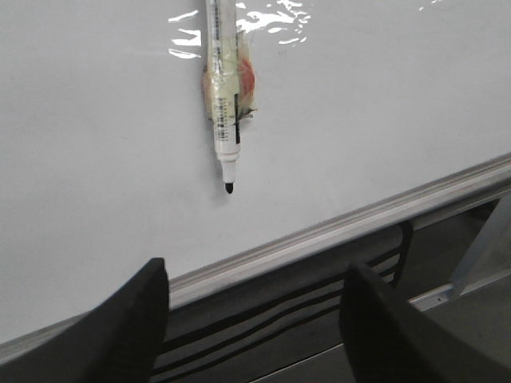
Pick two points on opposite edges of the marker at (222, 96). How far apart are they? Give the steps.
True span ≈ 1.6 cm
Edge pixels: (209, 96), (238, 96)
Span in pixels = 238 - 209 = 29 px
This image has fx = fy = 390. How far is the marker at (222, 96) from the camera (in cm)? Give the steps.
Distance from the camera = focal length × true span / span in pixels = 390 × 1.6 / 29 = 21.5 cm
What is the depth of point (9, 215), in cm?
22.6
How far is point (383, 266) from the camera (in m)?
0.424
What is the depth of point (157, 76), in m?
0.225
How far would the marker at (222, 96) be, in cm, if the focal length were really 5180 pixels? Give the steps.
Distance from the camera = focal length × true span / span in pixels = 5180 × 1.6 / 29 = 285.8 cm
